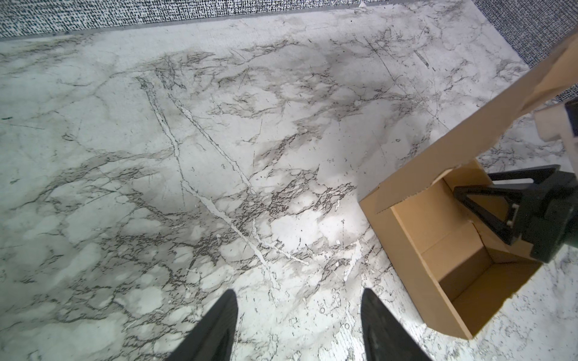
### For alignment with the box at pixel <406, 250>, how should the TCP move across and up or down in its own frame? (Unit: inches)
It's 4.6 inches right and 2.5 inches down.

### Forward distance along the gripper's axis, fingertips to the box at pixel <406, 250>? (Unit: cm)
It's 9.9 centimetres.

